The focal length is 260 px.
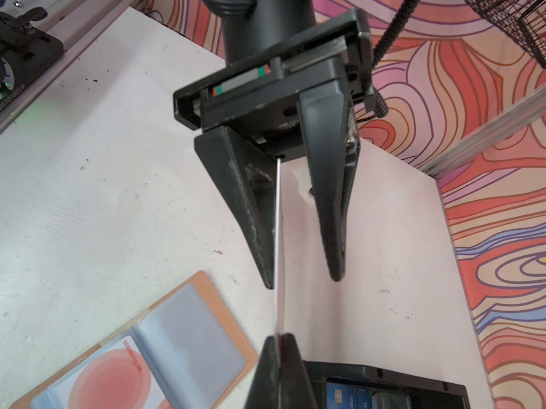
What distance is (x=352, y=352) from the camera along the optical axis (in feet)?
1.058

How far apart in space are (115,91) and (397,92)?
1.673 ft

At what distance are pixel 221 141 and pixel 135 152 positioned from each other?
23.9 centimetres

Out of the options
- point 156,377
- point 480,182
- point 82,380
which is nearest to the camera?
point 82,380

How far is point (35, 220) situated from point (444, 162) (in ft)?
2.518

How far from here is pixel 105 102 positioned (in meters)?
0.324

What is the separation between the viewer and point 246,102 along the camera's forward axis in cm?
11.6

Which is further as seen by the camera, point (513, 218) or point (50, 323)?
point (513, 218)

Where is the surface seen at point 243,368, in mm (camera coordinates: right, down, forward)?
(-29, 151, 256)

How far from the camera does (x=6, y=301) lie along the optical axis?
0.211 meters

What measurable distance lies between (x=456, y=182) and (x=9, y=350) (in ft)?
2.555

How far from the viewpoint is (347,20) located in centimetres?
10.1

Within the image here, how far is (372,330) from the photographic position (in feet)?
1.151

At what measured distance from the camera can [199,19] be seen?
475 mm

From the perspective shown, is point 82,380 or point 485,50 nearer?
point 82,380

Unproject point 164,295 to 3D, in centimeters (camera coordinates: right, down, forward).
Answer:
(-10.7, 8.4, 26.0)

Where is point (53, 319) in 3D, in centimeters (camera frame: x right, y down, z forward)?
(-18.0, 8.9, 21.8)

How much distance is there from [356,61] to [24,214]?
0.298 m

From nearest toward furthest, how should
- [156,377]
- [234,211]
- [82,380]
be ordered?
[234,211]
[82,380]
[156,377]

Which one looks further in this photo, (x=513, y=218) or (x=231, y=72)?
(x=513, y=218)

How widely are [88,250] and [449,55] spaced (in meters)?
0.623

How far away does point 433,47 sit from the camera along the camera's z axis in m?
0.459

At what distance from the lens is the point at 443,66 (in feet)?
1.574
